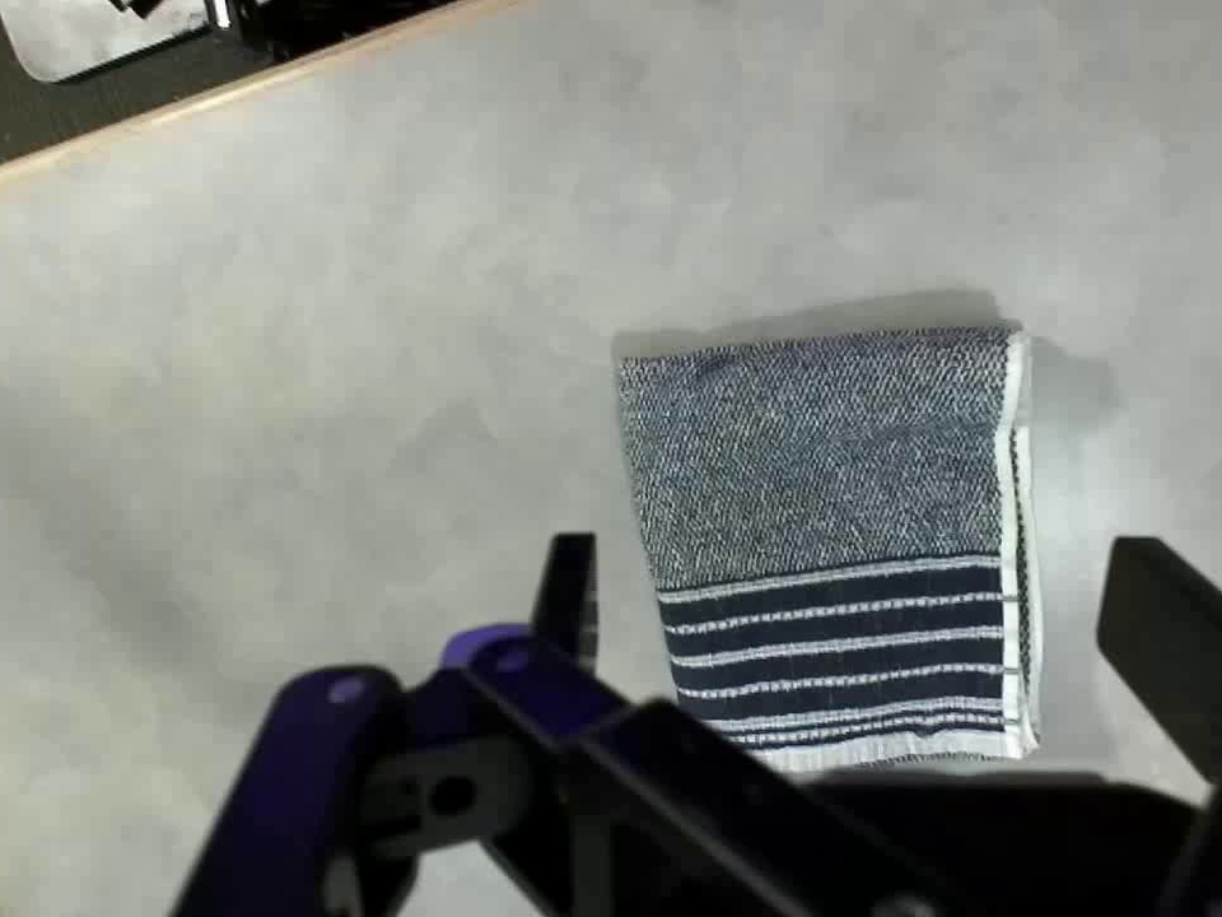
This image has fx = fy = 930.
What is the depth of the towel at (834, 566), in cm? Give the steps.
Actual size ≈ 24.2 cm
Endpoints: (821, 338), (847, 765)
Size in pixels = √((847 − 821)² + (765 − 338)²) = 428 px
Depth = focal length × actual size ÷ size in pixels = 930 × 24.2 ÷ 428 = 52.6 cm
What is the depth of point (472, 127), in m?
0.505
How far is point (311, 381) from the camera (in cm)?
56.3
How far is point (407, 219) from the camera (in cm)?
52.5
